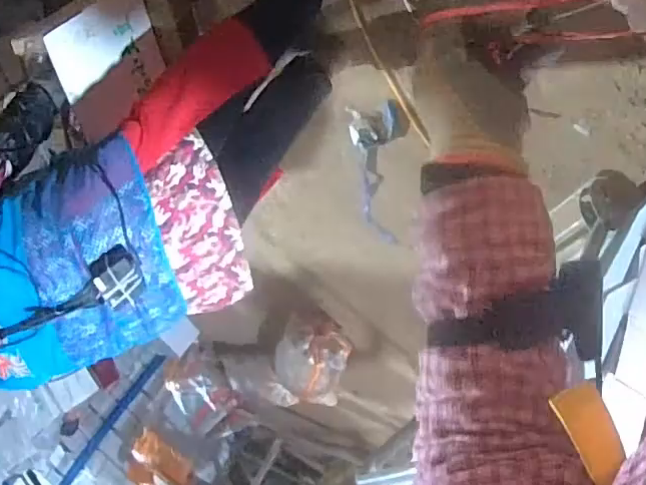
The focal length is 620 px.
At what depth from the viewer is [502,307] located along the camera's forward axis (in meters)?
0.38

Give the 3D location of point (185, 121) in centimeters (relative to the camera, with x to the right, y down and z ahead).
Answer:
(-26.9, -21.1, 113.0)

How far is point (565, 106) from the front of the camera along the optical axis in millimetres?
1207

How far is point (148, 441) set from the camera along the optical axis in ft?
10.52

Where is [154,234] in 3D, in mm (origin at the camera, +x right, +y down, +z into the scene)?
(-299, -6, 1046)

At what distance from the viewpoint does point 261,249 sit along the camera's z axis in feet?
7.99

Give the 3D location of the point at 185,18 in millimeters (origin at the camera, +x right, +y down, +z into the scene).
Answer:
(-354, -491, 1360)

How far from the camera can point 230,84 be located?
1.21 metres

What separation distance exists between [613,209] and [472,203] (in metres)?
0.83

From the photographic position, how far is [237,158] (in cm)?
135.2

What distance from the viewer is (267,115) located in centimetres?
142.0

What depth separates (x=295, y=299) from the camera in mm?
2521

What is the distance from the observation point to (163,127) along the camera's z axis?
3.663ft
